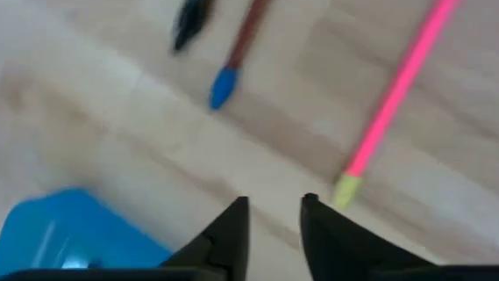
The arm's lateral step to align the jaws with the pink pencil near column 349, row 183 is 5 centimeters right.
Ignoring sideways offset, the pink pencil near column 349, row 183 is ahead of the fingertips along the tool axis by 6 centimeters.
